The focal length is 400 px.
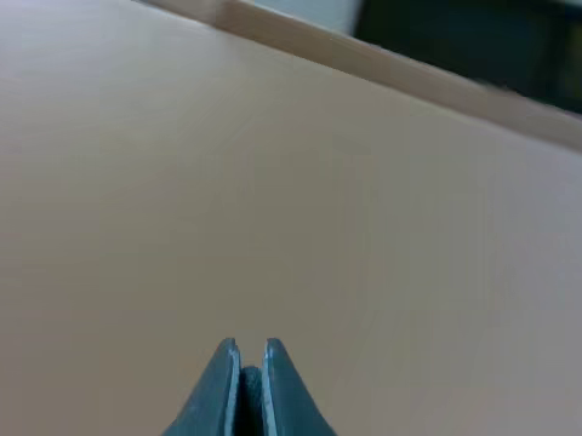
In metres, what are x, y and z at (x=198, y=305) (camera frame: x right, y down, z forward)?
(-0.056, 0.053, 0.232)

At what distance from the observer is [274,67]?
355mm

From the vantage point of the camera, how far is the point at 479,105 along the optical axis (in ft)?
1.36

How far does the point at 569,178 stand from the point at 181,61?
373 mm

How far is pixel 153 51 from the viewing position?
0.32 m

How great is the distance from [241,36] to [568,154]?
0.34 metres

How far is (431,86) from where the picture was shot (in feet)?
1.31

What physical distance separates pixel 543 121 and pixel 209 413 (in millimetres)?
472

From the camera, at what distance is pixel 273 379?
0.232 feet

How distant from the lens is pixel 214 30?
35.1 cm

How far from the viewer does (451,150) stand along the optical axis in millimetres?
367

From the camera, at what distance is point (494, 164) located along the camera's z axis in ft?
1.23

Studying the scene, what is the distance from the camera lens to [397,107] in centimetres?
37.8

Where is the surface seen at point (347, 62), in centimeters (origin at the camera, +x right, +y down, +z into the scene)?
(5.3, -14.9, 38.2)

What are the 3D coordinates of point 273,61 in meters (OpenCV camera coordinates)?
(-0.017, -0.143, 0.359)
